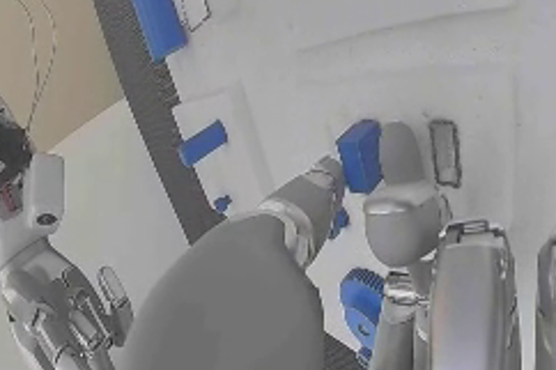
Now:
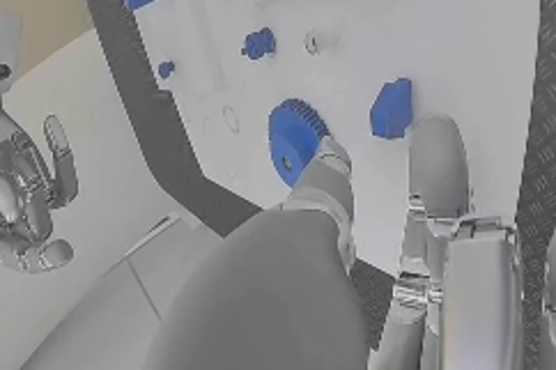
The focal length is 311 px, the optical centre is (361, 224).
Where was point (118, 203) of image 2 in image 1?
[156, 264]
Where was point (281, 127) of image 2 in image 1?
[350, 295]
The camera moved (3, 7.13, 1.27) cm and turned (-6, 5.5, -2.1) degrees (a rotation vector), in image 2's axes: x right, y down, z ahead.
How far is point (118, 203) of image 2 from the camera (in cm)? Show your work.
In image 1: (156, 264)
Lens distortion: too large to triangulate
Depth by eye ≈ 131.2 cm
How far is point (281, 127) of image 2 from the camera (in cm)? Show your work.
In image 1: (350, 295)
Lens distortion: too large to triangulate
Depth by eye ≈ 20.5 cm
